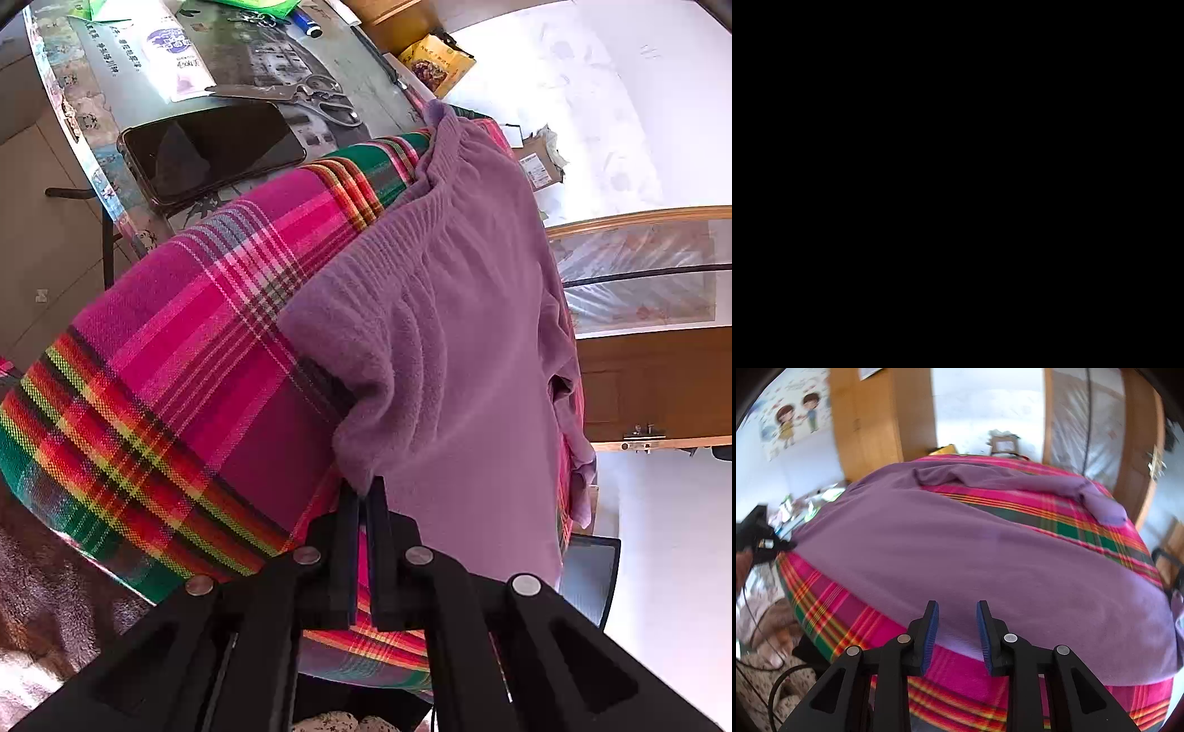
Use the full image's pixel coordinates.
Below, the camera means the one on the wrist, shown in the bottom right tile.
[INFO] the large purple fleece garment at pixel [974, 547] depth from viewpoint: 0.194 m
[INFO] greater camera distance (pixel [1007, 440], the long purple sleeve at pixel [1100, 502]): pixel [1007, 440]
[INFO] estimated depth of pixel [937, 461]: 0.470 m
[INFO] lens-to-pixel [907, 427] distance: 0.953 m
[INFO] pixel [867, 621] camera range: 0.139 m
[INFO] pixel [998, 465] vs pixel [1101, 600] depth delta: 0.357 m
[INFO] distance camera to pixel [944, 456]: 0.627 m
